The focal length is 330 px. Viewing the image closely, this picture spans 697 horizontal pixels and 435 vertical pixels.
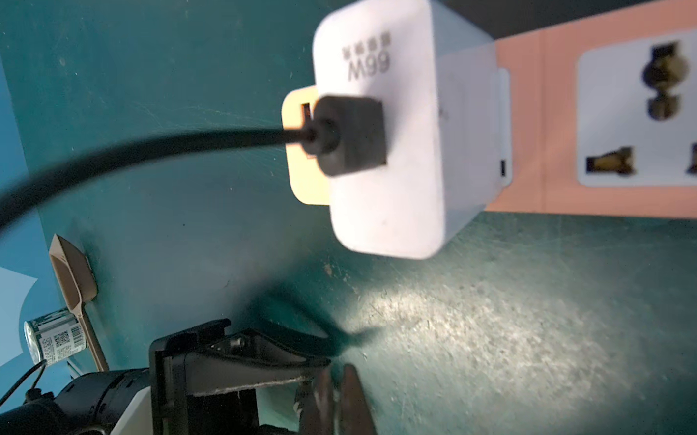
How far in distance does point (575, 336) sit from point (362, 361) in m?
0.106

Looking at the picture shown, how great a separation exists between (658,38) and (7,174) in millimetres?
834

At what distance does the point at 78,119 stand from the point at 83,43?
86 mm

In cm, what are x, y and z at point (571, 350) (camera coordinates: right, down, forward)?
(8.5, 4.7, 13.5)

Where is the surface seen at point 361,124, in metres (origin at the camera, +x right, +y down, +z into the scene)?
(0.002, -0.016, 0.062)

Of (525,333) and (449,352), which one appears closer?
(525,333)

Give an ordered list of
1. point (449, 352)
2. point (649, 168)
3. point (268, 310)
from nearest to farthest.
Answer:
1. point (649, 168)
2. point (449, 352)
3. point (268, 310)

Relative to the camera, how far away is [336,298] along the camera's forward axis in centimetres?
19.6

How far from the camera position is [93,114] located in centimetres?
33.5

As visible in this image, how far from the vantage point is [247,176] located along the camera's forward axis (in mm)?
217

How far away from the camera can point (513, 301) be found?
142mm

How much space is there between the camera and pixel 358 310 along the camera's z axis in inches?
7.45

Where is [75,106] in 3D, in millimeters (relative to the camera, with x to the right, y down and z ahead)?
(-317, -120, 360)

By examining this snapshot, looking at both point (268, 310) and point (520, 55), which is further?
point (268, 310)

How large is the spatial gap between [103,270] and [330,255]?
15.23 inches

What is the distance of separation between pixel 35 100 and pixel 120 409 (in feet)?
1.575

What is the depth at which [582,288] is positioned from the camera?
128 mm

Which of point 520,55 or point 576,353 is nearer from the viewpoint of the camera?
point 520,55

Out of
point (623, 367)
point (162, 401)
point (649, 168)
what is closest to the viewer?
point (649, 168)

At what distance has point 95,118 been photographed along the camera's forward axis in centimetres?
33.5

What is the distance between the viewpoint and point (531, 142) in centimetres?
10.1

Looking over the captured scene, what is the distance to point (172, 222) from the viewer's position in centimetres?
28.7

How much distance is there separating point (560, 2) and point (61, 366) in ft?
3.047
